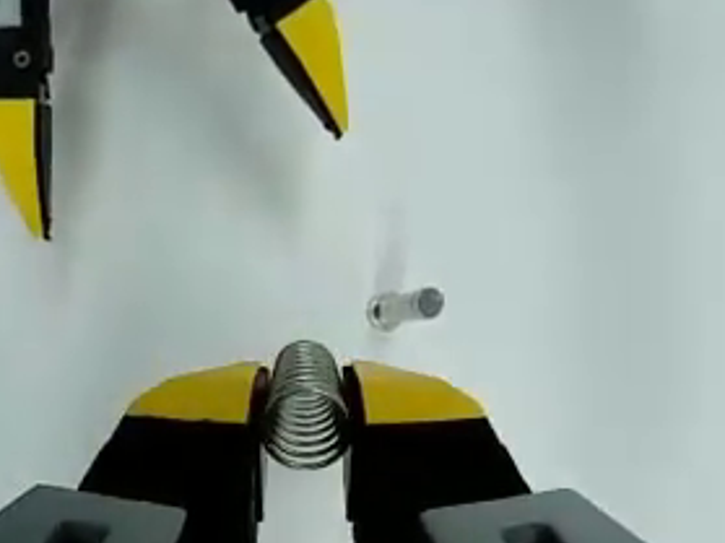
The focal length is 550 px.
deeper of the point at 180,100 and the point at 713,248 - the point at 713,248
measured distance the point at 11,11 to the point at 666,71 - 37.4 centimetres
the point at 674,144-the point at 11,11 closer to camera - the point at 11,11
